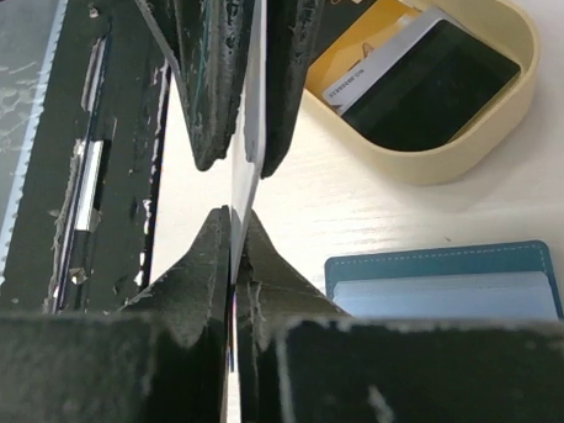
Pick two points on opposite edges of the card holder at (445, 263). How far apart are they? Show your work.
Actual size ≈ 10.3 cm
Edge pixels: (325, 280), (555, 280)
Apparent size = 555 - 325 = 230 px
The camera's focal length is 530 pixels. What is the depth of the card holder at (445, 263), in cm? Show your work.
Distance from the camera = focal length * actual size / apparent size = 530 * 10.3 / 230 = 23.7 cm
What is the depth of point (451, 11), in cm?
30.2
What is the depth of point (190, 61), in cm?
11.9
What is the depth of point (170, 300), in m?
0.083
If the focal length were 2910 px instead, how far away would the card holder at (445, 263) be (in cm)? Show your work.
Distance from the camera = focal length * actual size / apparent size = 2910 * 10.3 / 230 = 130.3 cm
